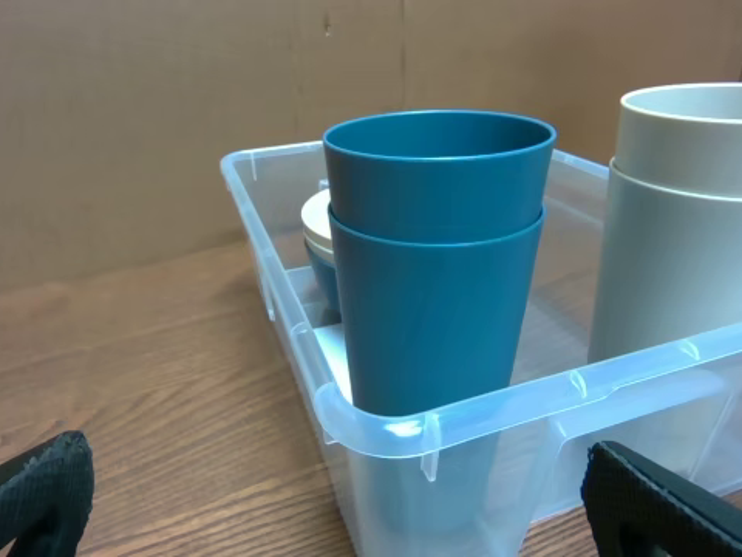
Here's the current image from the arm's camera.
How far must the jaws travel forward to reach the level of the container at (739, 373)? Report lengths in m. 0.105 m
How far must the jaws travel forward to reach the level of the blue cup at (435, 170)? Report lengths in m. 0.090 m
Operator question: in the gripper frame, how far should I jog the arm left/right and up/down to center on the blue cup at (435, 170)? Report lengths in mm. 31 mm to the right, 33 mm up
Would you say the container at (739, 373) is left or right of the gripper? right
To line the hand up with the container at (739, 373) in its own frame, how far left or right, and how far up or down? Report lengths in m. 0.172 m to the right, 0.058 m down
